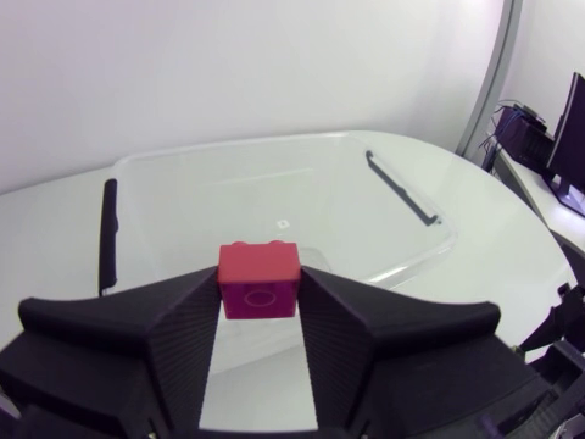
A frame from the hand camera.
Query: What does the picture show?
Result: A wrist-camera view shows black gripper fingers holding a red toy brick over a clear bin on a white table, with a monitor and wires off to the right.
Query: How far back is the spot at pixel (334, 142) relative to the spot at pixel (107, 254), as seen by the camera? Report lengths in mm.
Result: ~172 millimetres
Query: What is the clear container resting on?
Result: The clear container is resting on a white table.
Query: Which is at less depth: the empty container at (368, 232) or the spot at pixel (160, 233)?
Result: the spot at pixel (160, 233)
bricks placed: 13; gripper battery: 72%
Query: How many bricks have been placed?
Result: 13 bricks
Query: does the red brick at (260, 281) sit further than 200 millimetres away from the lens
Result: no
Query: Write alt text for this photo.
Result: A dark gripper holds a red toy brick above a clear plastic container on a white table.
